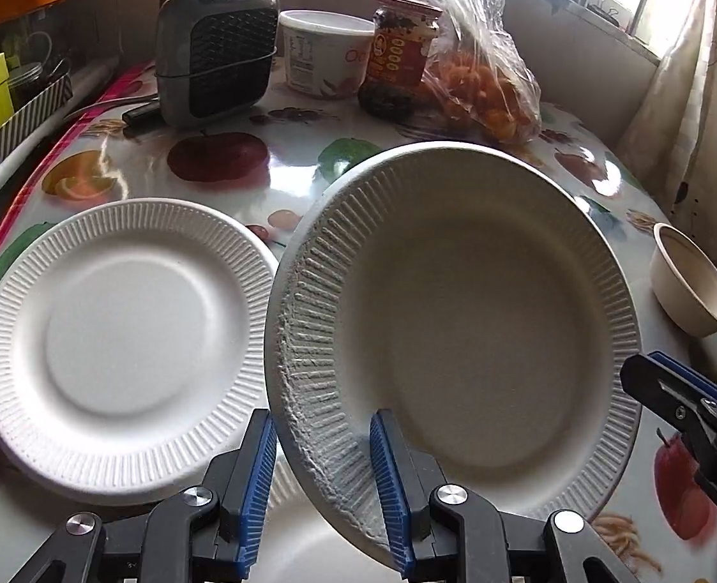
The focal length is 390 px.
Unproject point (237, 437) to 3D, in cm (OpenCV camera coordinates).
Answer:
(-4.9, 6.0, 14.8)

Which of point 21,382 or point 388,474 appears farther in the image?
point 21,382

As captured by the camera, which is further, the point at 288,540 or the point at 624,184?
the point at 624,184

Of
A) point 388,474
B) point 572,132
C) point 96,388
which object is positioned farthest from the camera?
point 572,132

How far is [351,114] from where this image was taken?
0.385m

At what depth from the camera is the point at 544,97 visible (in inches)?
24.51

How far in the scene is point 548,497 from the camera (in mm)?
126

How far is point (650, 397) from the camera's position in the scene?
0.130 m

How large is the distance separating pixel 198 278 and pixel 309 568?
0.157 metres

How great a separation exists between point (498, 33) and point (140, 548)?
567mm

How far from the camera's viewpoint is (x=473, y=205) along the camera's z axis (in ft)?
0.530

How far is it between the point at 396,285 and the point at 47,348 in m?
0.176

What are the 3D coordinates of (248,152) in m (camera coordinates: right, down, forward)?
(-0.089, -0.117, 0.302)

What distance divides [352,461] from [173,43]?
0.309 meters

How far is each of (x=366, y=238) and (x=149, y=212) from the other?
0.149 meters

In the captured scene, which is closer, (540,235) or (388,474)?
(388,474)

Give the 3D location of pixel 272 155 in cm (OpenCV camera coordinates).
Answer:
(-6.8, -11.3, 30.5)

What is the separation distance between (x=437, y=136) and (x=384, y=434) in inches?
14.17

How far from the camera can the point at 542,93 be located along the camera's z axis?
2.028 ft

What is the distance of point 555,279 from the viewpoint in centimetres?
16.9

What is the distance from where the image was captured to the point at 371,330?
0.139m

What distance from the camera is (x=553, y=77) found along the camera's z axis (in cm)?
59.3

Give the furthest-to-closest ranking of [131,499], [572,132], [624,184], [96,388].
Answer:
[572,132]
[624,184]
[96,388]
[131,499]
